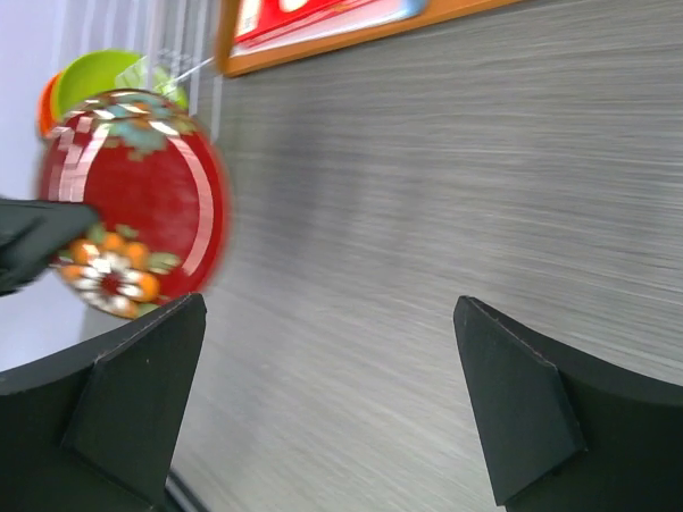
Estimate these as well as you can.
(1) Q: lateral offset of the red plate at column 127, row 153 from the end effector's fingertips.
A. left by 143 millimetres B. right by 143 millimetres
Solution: A. left by 143 millimetres
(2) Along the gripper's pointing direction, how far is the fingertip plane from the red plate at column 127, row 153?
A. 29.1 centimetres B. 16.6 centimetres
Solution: B. 16.6 centimetres
